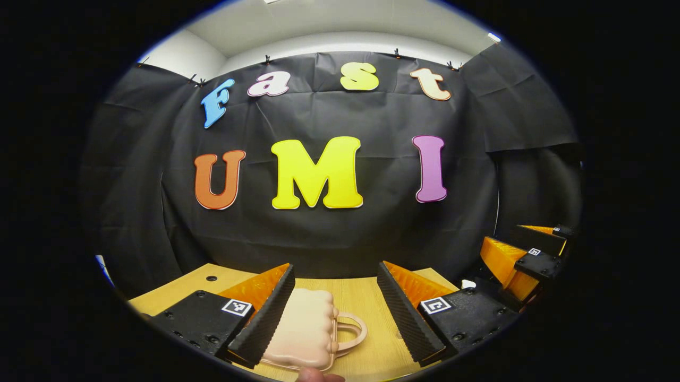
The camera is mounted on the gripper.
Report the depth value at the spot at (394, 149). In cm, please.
59.3
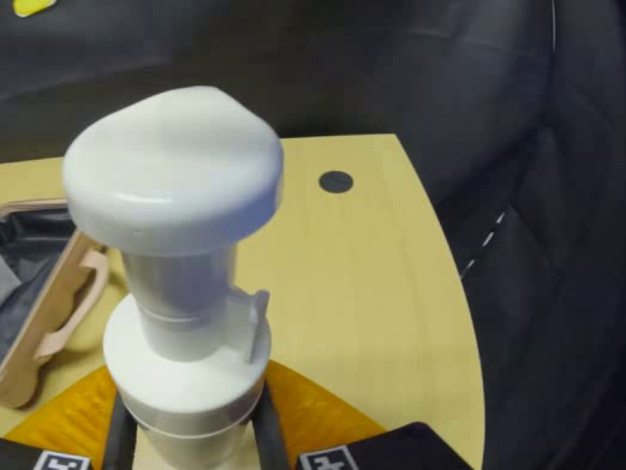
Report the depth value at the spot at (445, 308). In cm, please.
46.0
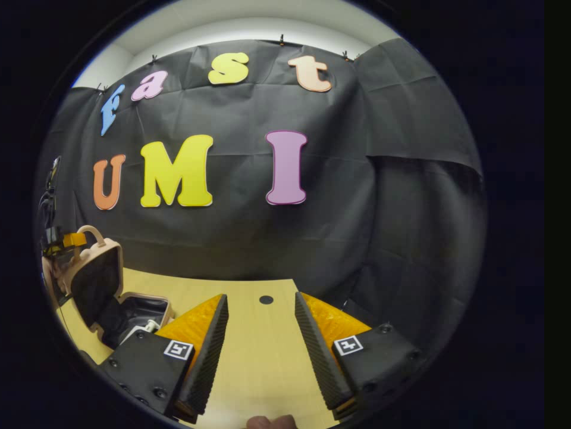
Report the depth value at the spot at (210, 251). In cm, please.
79.2
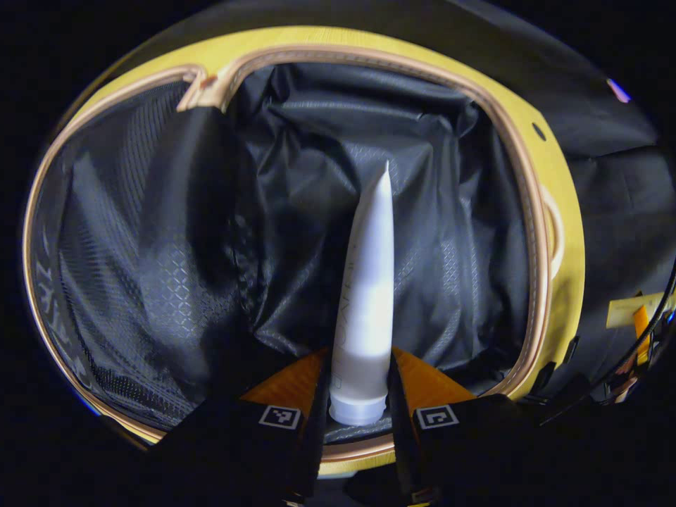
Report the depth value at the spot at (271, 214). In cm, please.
13.6
